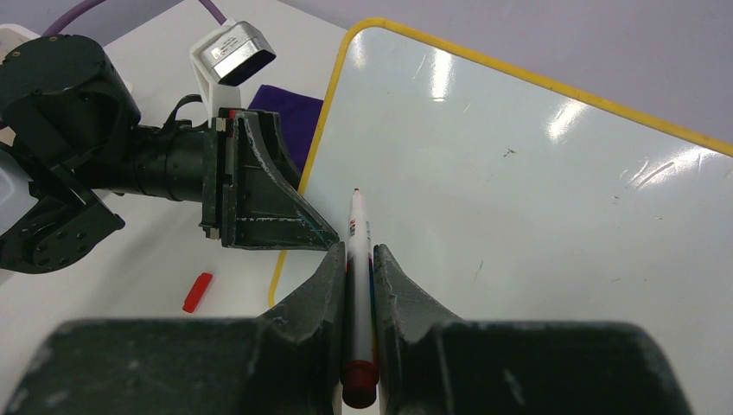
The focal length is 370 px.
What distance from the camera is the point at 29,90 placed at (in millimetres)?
207

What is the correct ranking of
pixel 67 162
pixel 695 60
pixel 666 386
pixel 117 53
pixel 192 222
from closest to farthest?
pixel 666 386 < pixel 67 162 < pixel 192 222 < pixel 695 60 < pixel 117 53

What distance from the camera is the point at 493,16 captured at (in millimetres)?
539

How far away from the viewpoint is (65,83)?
21.1cm

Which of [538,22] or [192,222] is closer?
[192,222]

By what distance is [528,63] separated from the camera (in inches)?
22.18

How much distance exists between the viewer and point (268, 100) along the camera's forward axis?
51.7 cm

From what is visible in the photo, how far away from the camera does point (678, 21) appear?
1.460ft

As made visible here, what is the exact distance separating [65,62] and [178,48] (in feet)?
1.389

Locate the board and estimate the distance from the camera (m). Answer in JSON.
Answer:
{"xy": [519, 216], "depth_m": 0.256}

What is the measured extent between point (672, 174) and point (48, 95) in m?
0.360

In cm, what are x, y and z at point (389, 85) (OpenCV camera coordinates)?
(1.8, -8.9, 26.8)

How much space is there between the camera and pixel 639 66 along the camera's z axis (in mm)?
496

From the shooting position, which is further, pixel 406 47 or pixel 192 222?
pixel 192 222

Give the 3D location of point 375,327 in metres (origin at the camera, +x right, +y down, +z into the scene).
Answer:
(0.003, 0.032, 0.102)

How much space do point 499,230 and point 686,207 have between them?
0.106m

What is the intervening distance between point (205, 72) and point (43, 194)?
0.128 meters

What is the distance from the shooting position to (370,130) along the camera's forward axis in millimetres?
282

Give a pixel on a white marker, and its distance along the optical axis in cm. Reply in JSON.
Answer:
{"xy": [356, 233], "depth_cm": 16.1}
